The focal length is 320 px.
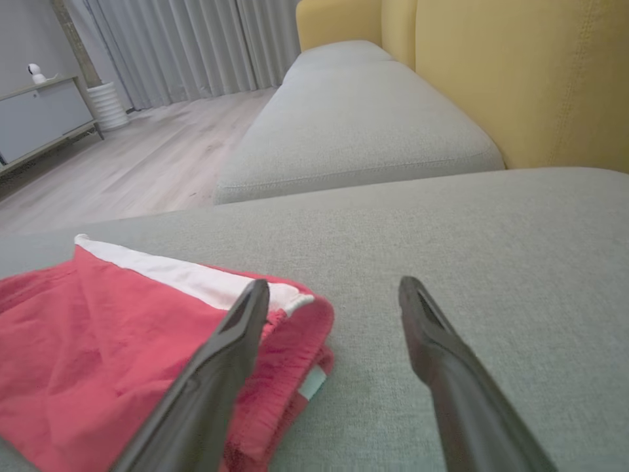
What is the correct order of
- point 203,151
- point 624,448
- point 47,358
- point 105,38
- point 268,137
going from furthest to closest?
point 105,38, point 203,151, point 268,137, point 47,358, point 624,448

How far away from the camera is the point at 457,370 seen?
0.225 ft

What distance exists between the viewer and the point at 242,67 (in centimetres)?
350.5

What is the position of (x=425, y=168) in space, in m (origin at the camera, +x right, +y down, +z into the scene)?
(0.191, -0.116, 0.558)

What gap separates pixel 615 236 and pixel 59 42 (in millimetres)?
3909

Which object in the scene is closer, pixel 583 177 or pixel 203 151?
pixel 583 177

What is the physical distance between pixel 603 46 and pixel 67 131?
3.052m

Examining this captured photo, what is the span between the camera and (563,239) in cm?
26.7

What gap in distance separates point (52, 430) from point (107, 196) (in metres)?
1.762

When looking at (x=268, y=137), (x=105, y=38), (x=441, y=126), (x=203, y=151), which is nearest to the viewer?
(x=441, y=126)

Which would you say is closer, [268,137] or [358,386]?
[358,386]

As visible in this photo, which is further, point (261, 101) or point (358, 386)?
point (261, 101)

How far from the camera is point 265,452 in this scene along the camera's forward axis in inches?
6.26

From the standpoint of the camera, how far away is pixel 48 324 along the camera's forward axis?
0.836 feet

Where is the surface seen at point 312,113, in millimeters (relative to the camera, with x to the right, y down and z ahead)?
(-4, -295, 803)

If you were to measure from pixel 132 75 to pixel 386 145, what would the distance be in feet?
13.120

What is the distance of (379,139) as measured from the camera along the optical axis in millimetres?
609

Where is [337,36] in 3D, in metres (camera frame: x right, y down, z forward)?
(0.169, -1.481, 2.494)

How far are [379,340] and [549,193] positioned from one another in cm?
27.2

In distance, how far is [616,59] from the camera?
0.402 meters

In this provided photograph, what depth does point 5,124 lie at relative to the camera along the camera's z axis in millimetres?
1992

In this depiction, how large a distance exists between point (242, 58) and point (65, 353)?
378.5 centimetres

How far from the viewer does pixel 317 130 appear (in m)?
0.687
